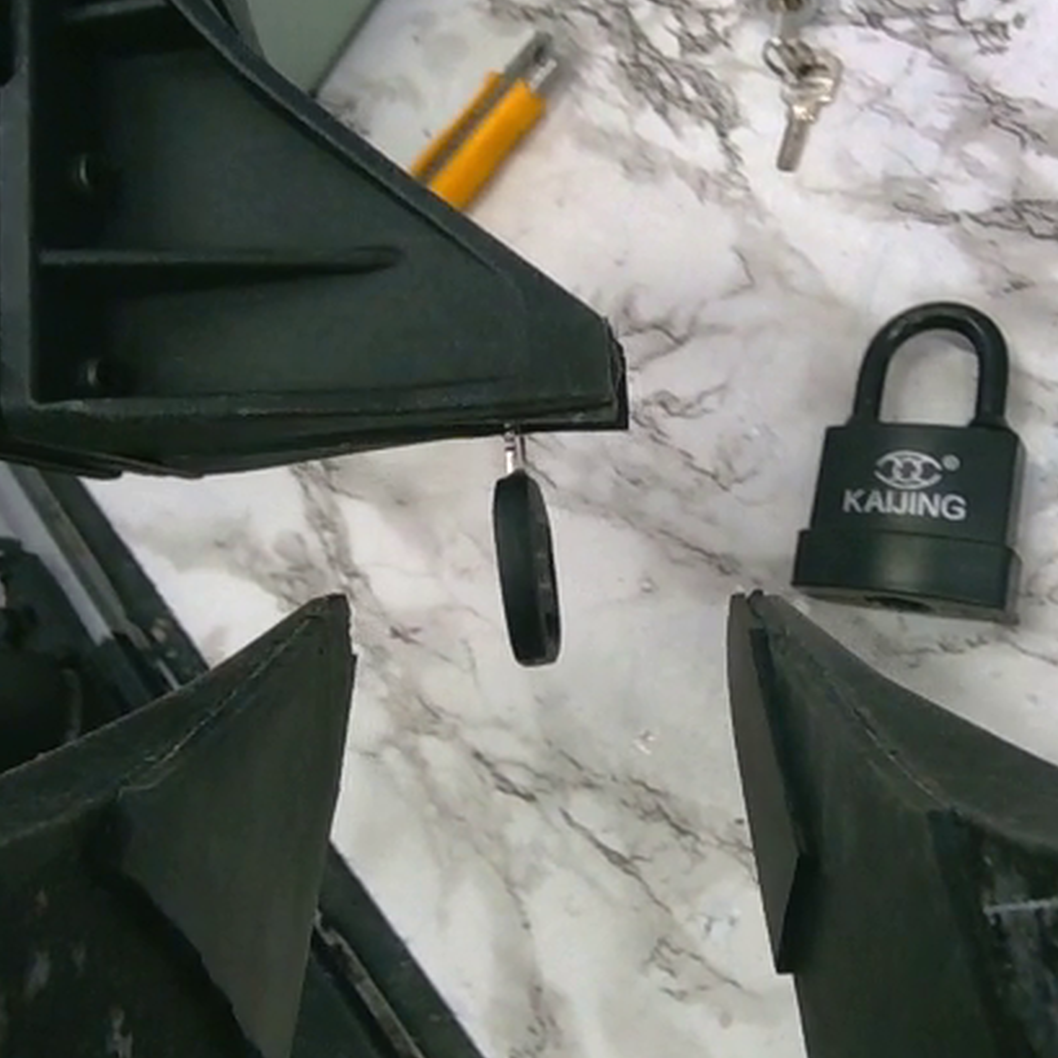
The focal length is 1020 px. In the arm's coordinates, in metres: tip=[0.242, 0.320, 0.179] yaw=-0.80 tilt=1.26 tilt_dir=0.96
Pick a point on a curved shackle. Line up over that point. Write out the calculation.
Curved shackle: pixel (942, 314)
Going straight down, the gripper lands at: (545, 621)
Gap right in the picture ≈ 0.038 m
Gap up in the picture ≈ 0.109 m
Picture right, in the arm's axes = (cos(yaw), sin(yaw)) = (cos(-0.80), sin(-0.80)) = (0.697, -0.717)
Picture up, in the arm's axes = (-sin(yaw), cos(yaw)) = (0.717, 0.697)
Move = gap right * picture right + gap up * picture up = 0.038 * (0.697, -0.717) + 0.109 * (0.717, 0.697) = (0.105, 0.049) m
Target = tip + move = (0.242, 0.320) + (0.105, 0.049) = (0.347, 0.369) m
Length of the move = sqrt(0.105^2 + 0.049^2) = 0.116 m
Lined up to begin with (within 0.02 m)? 0.116 >= 0.02, so no
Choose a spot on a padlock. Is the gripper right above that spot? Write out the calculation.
Padlock: pixel (914, 531)
Going straight down, the gripper lands at: (545, 621)
Gap right in the picture ≈ 0.025 m
Gap up in the picture ≈ 0.044 m
Picture right, in the arm's axes = (cos(yaw), sin(yaw)) = (cos(-0.80), sin(-0.80)) = (0.697, -0.717)
Picture up, in the arm's axes = (-sin(yaw), cos(yaw)) = (0.717, 0.697)
Move = gap right * picture right + gap up * picture up = 0.025 * (0.697, -0.717) + 0.044 * (0.717, 0.697) = (0.049, 0.013) m
Target = tip + move = (0.242, 0.320) + (0.049, 0.013) = (0.291, 0.333) m
Length of the move = sqrt(0.049^2 + 0.013^2) = 0.051 m
Lined up (within 0.02 m)? 0.051 >= 0.02, so no
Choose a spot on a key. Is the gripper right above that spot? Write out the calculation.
Key: pixel (810, 91)
Going straight down, the gripper lands at: (545, 621)
Gap right in the picture ≈ 0.005 m
Gap up in the picture ≈ 0.208 m
Picture right, in the arm's axes = (cos(yaw), sin(yaw)) = (cos(-0.80), sin(-0.80)) = (0.697, -0.717)
Picture up, in the arm's axes = (-sin(yaw), cos(yaw)) = (0.717, 0.697)
Move = gap right * picture right + gap up * picture up = 0.005 * (0.697, -0.717) + 0.208 * (0.717, 0.697) = (0.153, 0.141) m
Target = tip + move = (0.242, 0.320) + (0.153, 0.141) = (0.395, 0.461) m
Length of the move = sqrt(0.153^2 + 0.141^2) = 0.208 m
Lined up (within 0.02 m)? 0.208 >= 0.02, so no
